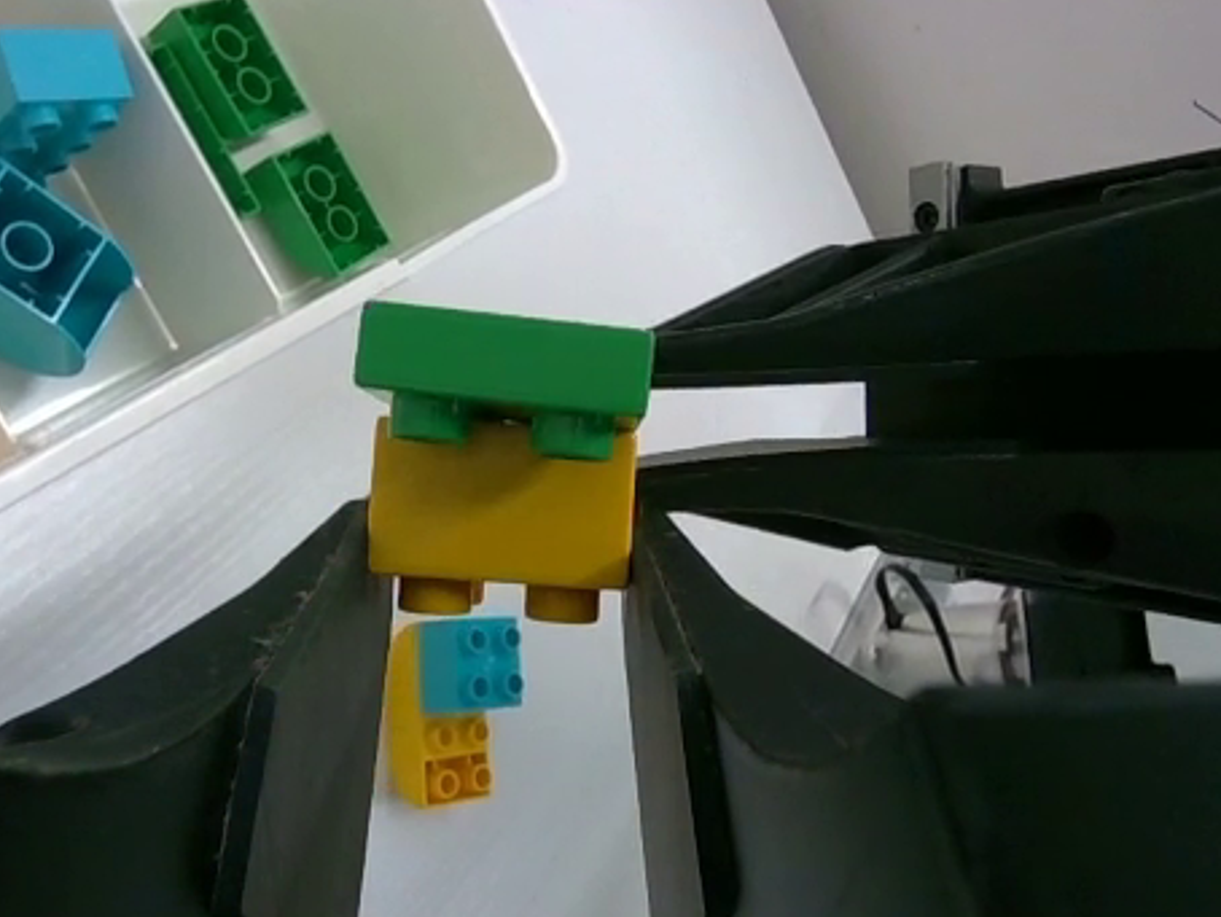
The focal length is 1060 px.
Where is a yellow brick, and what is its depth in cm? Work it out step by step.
Position in the image: (496, 512)
Edges: (369, 511), (632, 523)
Apparent size = √((632 − 369)² + (523 − 511)²) = 263 px
Real size ≈ 3.2 cm
Depth = focal length × real size / apparent size = 1060 × 3.2 / 263 = 12.9 cm
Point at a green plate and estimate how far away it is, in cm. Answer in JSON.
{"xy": [504, 364], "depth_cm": 11.6}
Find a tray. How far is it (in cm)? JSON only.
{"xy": [466, 49], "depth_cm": 36.9}
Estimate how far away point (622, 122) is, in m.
0.566
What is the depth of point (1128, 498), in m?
0.136
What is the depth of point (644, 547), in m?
0.125
